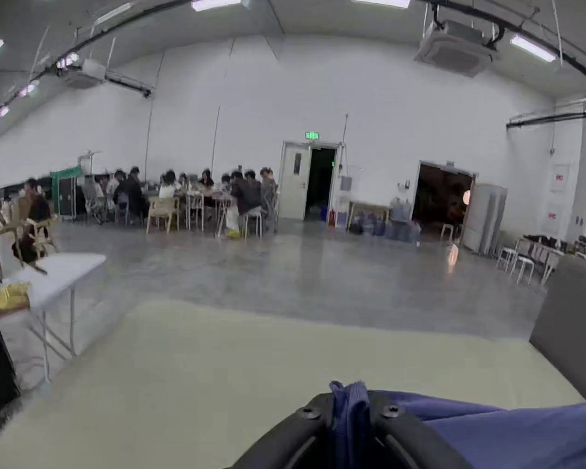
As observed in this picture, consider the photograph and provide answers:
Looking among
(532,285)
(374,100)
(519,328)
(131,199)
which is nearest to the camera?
(519,328)

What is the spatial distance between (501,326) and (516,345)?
5.480 ft

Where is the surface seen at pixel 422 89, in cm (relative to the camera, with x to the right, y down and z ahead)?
(310.1, -396.7, 574.8)

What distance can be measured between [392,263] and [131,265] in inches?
150.69

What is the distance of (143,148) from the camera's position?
7410mm

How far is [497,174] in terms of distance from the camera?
5.642 metres

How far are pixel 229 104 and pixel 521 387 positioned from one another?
7.858m

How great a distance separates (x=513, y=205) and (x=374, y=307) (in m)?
6.419

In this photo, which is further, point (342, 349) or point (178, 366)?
point (342, 349)

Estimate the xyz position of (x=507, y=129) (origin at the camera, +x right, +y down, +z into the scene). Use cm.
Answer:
(565.8, -325.8, 533.8)

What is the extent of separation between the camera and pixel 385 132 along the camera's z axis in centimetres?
616.3

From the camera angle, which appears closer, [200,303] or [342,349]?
[342,349]

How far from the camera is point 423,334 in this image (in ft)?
3.268

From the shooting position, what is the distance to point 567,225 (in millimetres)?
4208

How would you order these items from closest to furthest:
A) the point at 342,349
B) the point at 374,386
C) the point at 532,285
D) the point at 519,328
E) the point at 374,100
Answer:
1. the point at 374,386
2. the point at 342,349
3. the point at 519,328
4. the point at 532,285
5. the point at 374,100

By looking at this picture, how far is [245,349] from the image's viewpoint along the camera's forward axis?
0.871 meters

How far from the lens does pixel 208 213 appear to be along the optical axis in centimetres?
606.0

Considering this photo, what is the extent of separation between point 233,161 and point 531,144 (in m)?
8.419

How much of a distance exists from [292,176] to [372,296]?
482.8 centimetres

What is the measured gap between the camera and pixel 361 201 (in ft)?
21.514

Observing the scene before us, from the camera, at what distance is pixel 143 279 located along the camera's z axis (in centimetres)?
266.5

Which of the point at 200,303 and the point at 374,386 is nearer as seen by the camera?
the point at 374,386

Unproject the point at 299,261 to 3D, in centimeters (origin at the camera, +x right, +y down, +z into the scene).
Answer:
(8.1, 37.2, 370.1)
